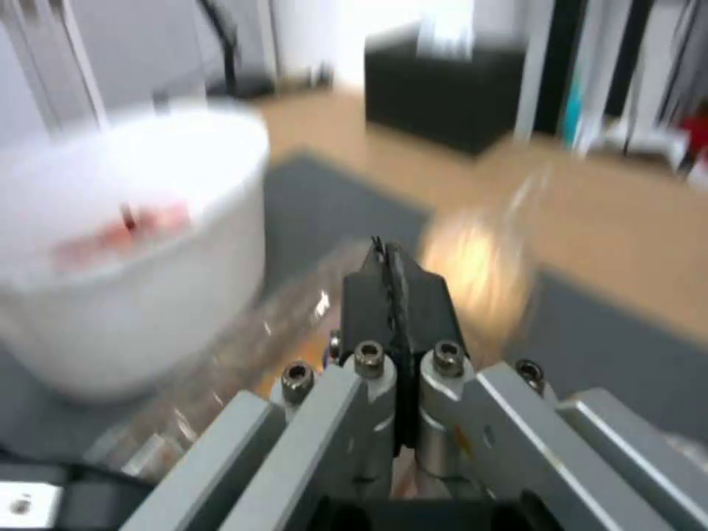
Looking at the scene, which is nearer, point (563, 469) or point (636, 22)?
point (563, 469)

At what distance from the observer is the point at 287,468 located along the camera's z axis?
62mm

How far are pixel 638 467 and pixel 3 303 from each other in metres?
0.285

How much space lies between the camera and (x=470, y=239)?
241 mm

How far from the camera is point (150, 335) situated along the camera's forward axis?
0.235 metres

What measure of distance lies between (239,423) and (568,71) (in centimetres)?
72.1

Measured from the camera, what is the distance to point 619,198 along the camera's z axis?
382mm

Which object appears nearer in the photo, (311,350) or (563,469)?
(563,469)

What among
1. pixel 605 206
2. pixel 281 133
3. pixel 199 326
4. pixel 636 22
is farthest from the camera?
pixel 636 22

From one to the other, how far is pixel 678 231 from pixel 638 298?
0.107 metres

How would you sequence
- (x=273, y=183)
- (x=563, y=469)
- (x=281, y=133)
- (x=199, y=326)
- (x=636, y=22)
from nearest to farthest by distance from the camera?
(x=563, y=469) → (x=199, y=326) → (x=273, y=183) → (x=281, y=133) → (x=636, y=22)

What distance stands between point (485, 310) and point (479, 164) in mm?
268

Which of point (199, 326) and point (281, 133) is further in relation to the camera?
point (281, 133)

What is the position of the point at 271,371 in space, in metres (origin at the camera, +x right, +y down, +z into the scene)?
(-0.060, 0.059, 0.256)

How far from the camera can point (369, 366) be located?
3.60 inches

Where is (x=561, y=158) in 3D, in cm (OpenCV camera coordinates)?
(26.3, -9.7, 45.6)

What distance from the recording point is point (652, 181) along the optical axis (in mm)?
402

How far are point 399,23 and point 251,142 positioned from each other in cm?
42.5

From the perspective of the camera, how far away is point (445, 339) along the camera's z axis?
100mm

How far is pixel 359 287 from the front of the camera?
0.122 metres

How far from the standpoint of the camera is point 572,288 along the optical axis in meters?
0.290

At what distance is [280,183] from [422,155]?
194 mm

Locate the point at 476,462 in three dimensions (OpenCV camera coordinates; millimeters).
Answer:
(27, 34, 81)
